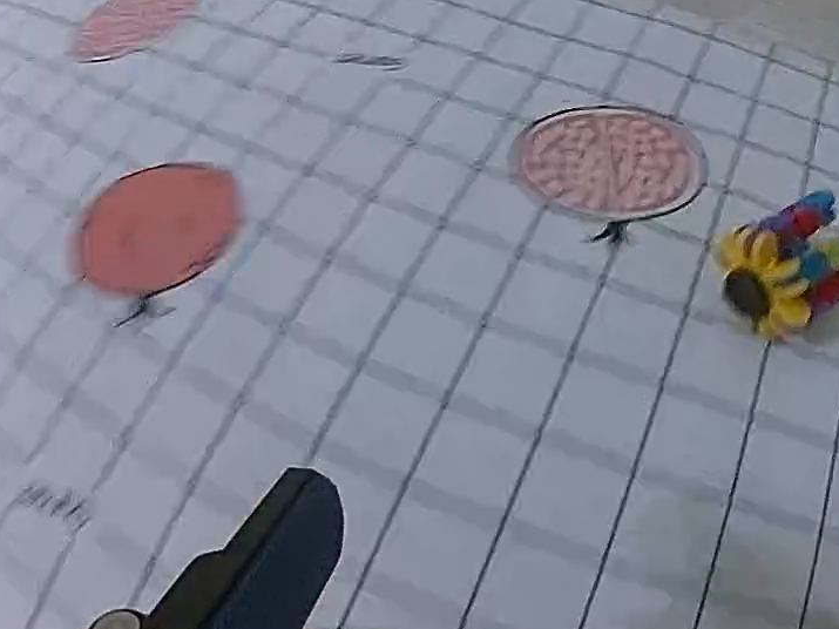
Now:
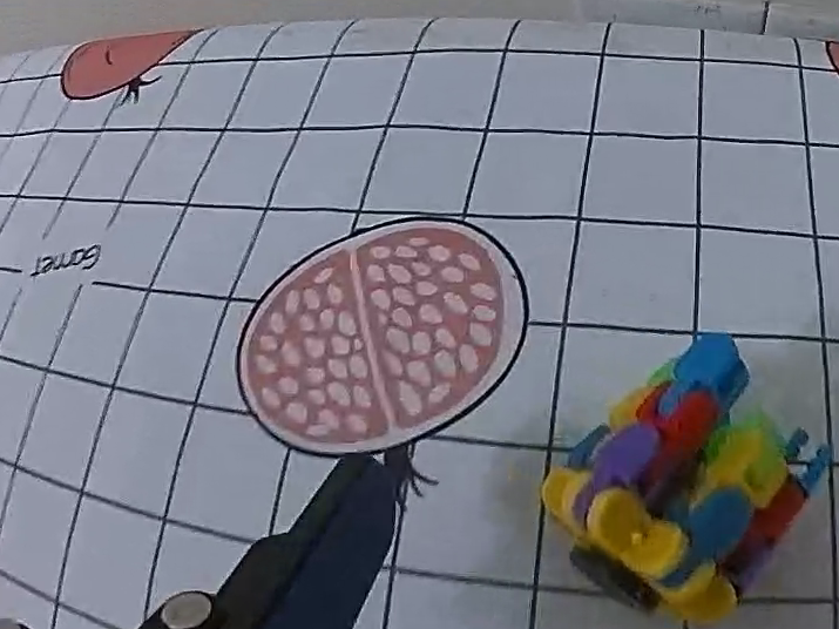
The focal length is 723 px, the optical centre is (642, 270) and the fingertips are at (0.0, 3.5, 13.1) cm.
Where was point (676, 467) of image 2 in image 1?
[799, 232]
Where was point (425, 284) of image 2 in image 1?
[645, 145]
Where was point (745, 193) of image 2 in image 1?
out of view
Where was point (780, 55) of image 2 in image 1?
out of view
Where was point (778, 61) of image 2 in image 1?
out of view
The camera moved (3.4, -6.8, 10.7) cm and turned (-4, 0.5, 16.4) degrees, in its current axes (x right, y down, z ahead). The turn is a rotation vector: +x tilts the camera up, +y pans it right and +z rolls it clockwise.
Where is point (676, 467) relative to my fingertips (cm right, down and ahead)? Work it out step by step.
In image 1: (799, 232)
Lens distortion: small
With the camera's turn undone = (799, 232) rotated by (4, -0.5, -16.4) degrees = (769, 140)
Shift in y = 140 - 467 = -327 px
Pixels from centre = 140 - 270 = -130 px
Depth = (focal length · move down - pixels from centre · move ahead) / shift = (723 · (-6.8) - (-130) · 10.7) / (-327) = (-4916.4 - (-1391)) / (-327) = -3525.4 / (-327) = 10.8 cm
Right of the camera = (x - centre x) · depth / focal length = (676 - 642) · 10.8 / 723 = 0.5 cm
Down from the camera = (y - centre y) · depth / focal length = (467 - 270) · 10.8 / 723 = 2.9 cm
From the fingertips = (right, down, depth) - fingertips = (0.5, 2.9, 10.8) - (0.0, 3.5, 13.1) = (0.5, -0.6, -2.3) cm
Would the fingertips close on that exact spot? maybe
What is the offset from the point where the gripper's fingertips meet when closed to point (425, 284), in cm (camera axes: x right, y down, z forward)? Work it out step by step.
In image 1: (645, 145)
Lens distortion: small
With the camera's turn undone = (645, 145) rotated by (4, -0.5, -16.4) degrees = (596, 98)
Shift in y = 98 - 284 = -186 px
Pixels from centre = 98 - 270 = -172 px
Depth = (focal length · move down - pixels from centre · move ahead) / shift = (723 · (-6.8) - (-172) · 10.7) / (-186) = (-4916.4 - (-1840.4)) / (-186) = -3076 / (-186) = 16.5 cm
Right of the camera ≈ -5.2 cm
Down from the camera ≈ 0.3 cm
From the fingertips = (right, down, depth) - fingertips = (-5.2, 0.3, 16.5) - (0.0, 3.5, 13.1) = (-5.2, -3.2, 3.4) cm
Would the fingertips close on that exact spot? no
